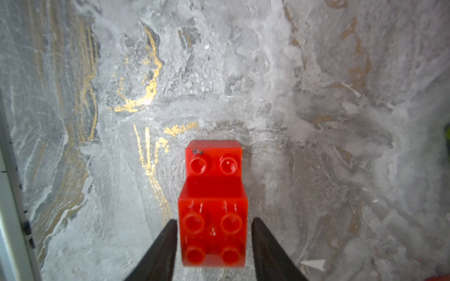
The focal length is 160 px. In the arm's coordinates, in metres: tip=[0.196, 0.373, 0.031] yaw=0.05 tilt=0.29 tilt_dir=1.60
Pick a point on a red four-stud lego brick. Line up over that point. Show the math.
Red four-stud lego brick: pixel (213, 203)
Spot straight below the gripper: (217, 228)
Offset right in the picture ≈ -0.003 m
Offset up in the picture ≈ 0.025 m
Picture right, in the arm's axes = (cos(yaw), sin(yaw)) = (cos(0.05), sin(0.05)) = (0.999, 0.050)
Picture up, in the arm's axes = (-sin(yaw), cos(yaw)) = (-0.050, 0.999)
Move = offset right · picture right + offset up · picture up = -0.003 · (0.999, 0.050) + 0.025 · (-0.050, 0.999) = (-0.004, 0.025) m
Target = tip + move = (0.196, 0.373) + (-0.004, 0.025) = (0.192, 0.398) m
Length of the move = √((-0.004)² + 0.025²) = 0.025 m
Lined up before the move (within 0.02 m)? 0.025 ≥ 0.02, so no
